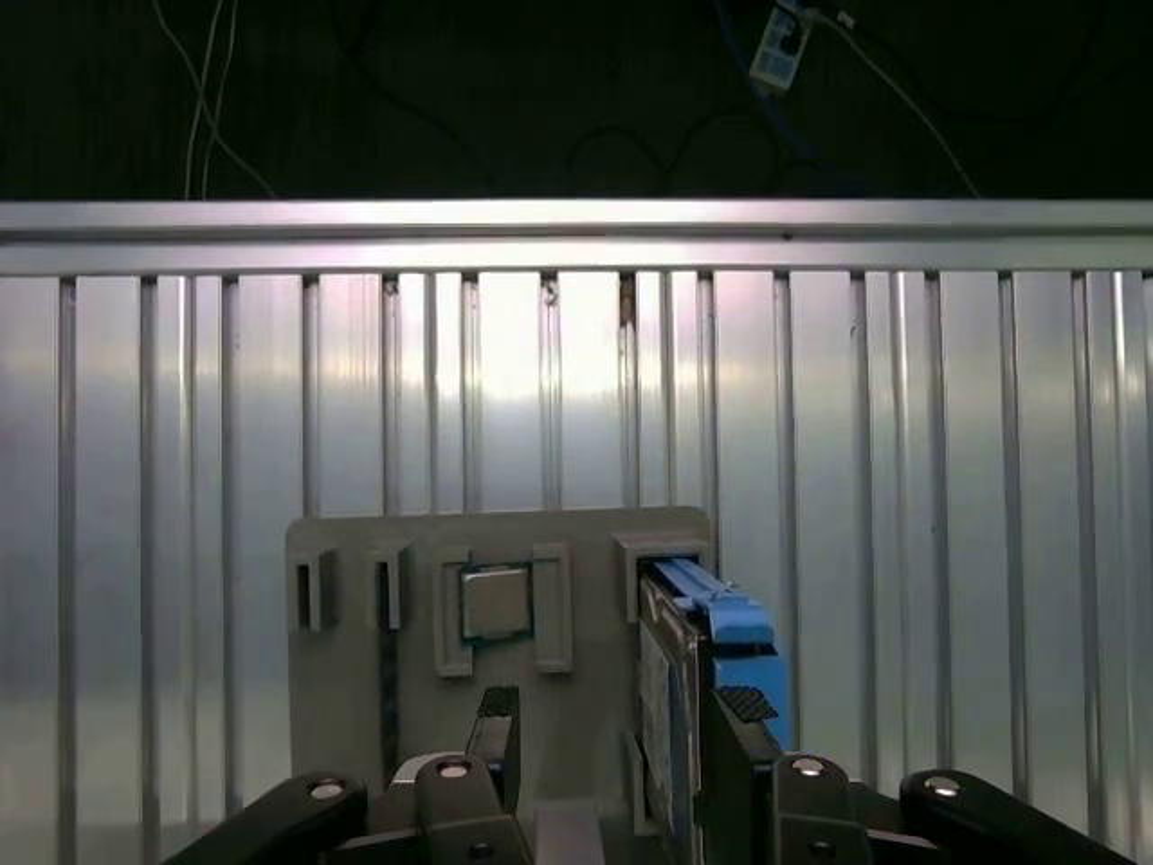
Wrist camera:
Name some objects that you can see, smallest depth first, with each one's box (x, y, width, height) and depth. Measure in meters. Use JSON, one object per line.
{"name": "square metal computer chip", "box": [459, 564, 72, 79], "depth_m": 0.340}
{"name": "white power strip", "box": [749, 0, 62, 94], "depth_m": 1.223}

